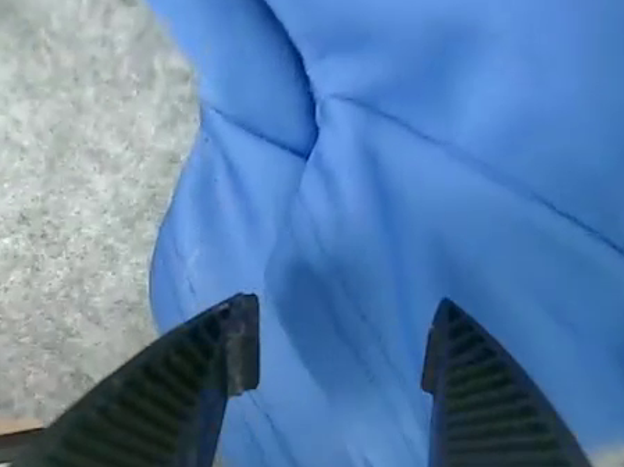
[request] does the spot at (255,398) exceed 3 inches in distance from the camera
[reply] yes
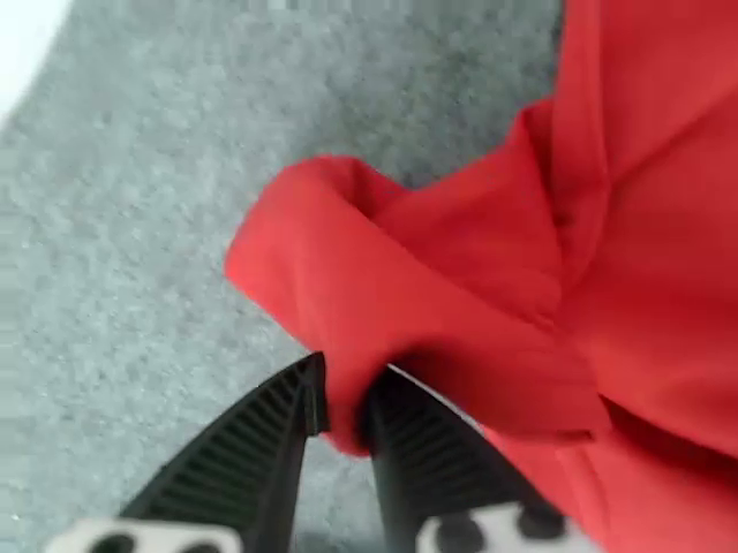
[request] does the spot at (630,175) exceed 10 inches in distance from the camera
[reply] no
